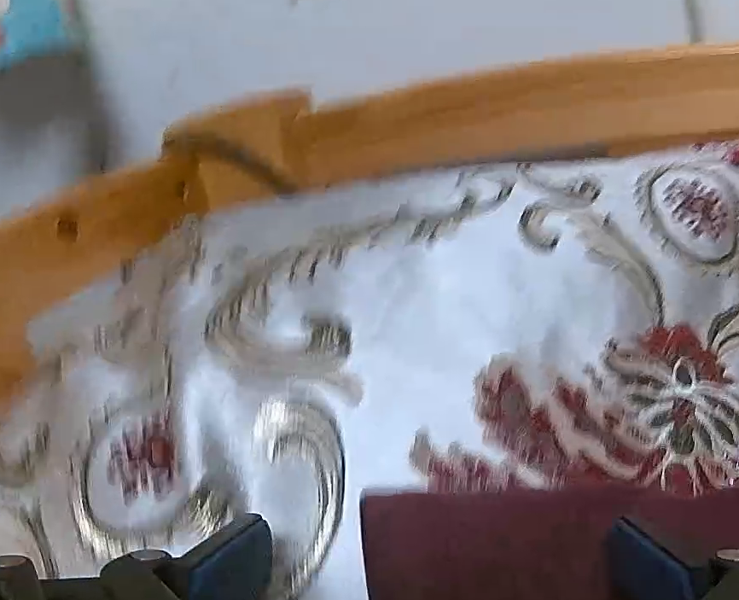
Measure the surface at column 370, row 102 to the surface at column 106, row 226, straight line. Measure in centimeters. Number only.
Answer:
19.2
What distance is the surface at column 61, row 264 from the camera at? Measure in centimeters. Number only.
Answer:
33.6
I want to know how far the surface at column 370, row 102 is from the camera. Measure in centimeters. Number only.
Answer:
42.7
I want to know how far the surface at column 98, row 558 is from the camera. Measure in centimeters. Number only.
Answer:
17.3
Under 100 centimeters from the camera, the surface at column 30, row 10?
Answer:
Yes.
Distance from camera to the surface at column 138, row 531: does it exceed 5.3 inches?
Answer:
Yes.
